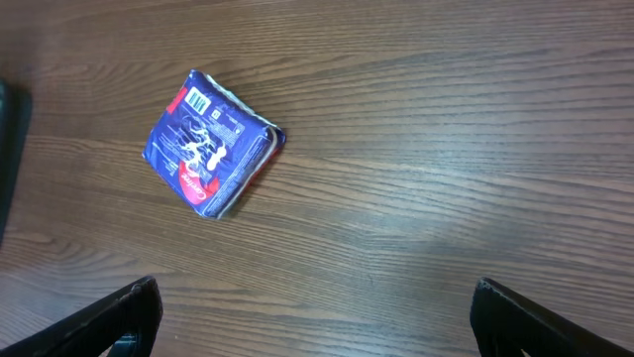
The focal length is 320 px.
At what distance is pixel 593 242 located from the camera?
0.27 m

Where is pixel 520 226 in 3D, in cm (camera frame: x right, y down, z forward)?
(18.8, 4.5, 29.0)

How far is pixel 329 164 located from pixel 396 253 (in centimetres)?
11.9

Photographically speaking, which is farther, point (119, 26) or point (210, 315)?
point (119, 26)

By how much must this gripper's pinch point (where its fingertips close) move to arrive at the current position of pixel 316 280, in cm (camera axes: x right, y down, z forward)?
(0.3, 7.8, 25.7)

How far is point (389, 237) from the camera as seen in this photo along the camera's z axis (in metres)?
0.33

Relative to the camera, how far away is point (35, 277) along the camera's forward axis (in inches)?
20.28

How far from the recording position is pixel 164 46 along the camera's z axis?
467 mm

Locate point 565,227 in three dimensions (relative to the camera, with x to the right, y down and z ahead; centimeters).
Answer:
(22.0, 4.4, 27.9)

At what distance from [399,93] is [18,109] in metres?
0.64

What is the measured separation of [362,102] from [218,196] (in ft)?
0.61

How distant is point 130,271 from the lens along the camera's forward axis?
447 millimetres

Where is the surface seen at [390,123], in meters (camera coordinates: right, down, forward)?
(0.081, -0.057, 0.341)

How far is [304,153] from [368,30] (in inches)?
6.12

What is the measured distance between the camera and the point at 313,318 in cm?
34.9

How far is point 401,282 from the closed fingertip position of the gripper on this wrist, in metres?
0.25

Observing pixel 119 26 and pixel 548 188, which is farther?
pixel 119 26

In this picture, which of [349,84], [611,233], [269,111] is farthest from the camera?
[269,111]

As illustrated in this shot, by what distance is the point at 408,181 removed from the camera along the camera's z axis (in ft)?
1.08

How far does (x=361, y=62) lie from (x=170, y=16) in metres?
0.31

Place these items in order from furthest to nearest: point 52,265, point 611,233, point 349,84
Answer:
point 52,265 > point 349,84 > point 611,233

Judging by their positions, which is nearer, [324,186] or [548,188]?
[548,188]

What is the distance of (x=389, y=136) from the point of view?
13.40 inches

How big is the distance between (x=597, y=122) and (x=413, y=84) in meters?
0.16

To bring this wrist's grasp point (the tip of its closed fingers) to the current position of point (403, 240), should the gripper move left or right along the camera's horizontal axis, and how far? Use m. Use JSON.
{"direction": "right", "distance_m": 0.091}

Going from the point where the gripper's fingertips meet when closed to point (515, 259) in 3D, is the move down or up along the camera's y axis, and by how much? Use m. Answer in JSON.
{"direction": "down", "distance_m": 0.040}

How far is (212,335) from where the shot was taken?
390 millimetres
